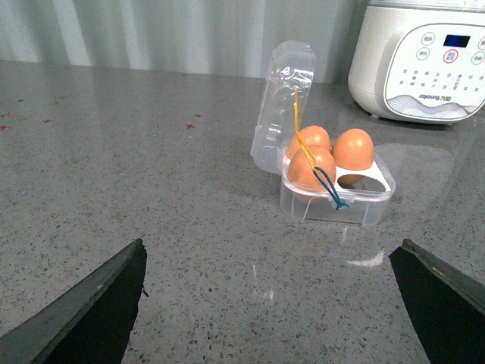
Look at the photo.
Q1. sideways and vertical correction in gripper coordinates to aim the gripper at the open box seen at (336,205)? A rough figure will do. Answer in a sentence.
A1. To center the open box seen at (336,205) on the tool axis, the gripper moves 67 mm to the right and 64 mm down.

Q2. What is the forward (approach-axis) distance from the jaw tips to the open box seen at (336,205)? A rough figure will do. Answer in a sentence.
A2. Along the tool axis, the open box seen at (336,205) sits beyond the tool tip by 124 mm.

